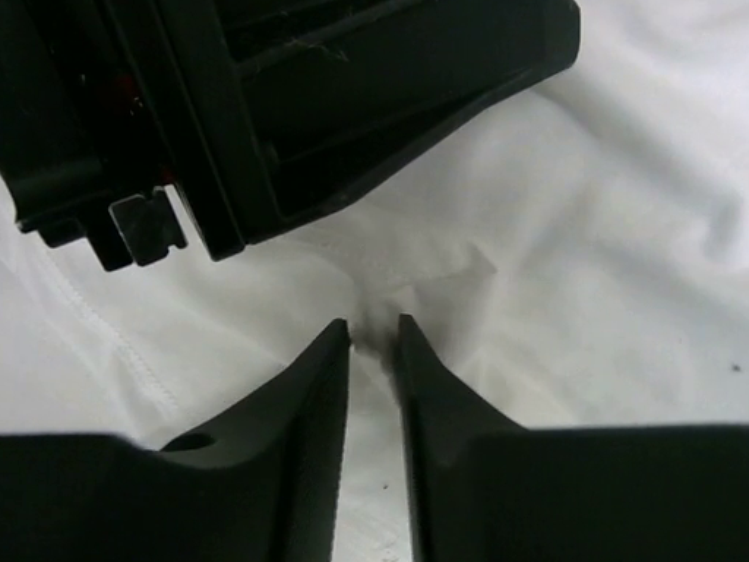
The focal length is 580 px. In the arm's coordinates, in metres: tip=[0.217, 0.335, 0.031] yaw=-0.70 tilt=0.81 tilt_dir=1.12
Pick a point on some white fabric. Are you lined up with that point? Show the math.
White fabric: pixel (634, 231)
Where the gripper would land if it went straight down: (386, 319)
Error right in the image ≈ 0.065 m
Error up in the image ≈ 0.025 m
Image right, in the arm's axes = (cos(yaw), sin(yaw)) = (cos(-0.70), sin(-0.70)) = (0.765, -0.644)
Image up, in the arm's axes = (-sin(yaw), cos(yaw)) = (0.644, 0.765)
Move = error right × image right + error up × image up = 0.065 × (0.765, -0.644) + 0.025 × (0.644, 0.765) = (0.066, -0.023) m
Target = tip + move = (0.217, 0.335) + (0.066, -0.023) = (0.283, 0.312) m
Distance to move = √(0.066² + (-0.023)²) = 0.070 m
Lined up (within 0.02 m)? 0.070 ≥ 0.02, so no
